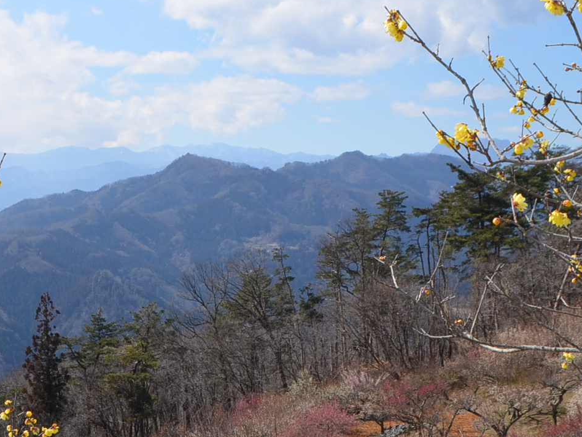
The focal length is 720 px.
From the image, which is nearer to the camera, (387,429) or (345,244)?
(387,429)

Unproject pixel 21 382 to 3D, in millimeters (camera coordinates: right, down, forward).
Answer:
(-19894, 12101, 50005)

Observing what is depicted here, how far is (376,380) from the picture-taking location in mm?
38591

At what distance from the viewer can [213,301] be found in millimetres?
57401

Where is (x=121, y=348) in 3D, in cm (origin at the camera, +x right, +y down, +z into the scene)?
(-1093, 838, 4467)

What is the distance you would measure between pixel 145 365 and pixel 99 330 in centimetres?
769

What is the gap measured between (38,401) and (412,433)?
21.7 metres

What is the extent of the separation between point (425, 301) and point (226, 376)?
43273 mm

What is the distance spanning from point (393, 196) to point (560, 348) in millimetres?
51715

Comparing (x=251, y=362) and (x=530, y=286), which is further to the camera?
(x=251, y=362)

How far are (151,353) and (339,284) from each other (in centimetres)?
1631

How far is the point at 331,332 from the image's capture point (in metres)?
53.0

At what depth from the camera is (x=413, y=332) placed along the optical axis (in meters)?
46.6

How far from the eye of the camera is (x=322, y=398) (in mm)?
36621

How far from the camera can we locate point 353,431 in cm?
3381

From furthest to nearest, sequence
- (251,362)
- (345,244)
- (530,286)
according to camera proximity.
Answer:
(345,244), (251,362), (530,286)

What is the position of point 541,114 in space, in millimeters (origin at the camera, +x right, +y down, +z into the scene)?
(1368, -553, 4363)

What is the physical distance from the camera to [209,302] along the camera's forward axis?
59529 mm

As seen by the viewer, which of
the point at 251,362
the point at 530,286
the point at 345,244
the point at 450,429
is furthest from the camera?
the point at 345,244

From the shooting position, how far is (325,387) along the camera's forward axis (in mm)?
39575

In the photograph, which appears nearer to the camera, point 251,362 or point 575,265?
point 575,265

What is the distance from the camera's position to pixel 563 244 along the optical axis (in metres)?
24.6

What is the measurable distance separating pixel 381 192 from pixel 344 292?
7922 mm
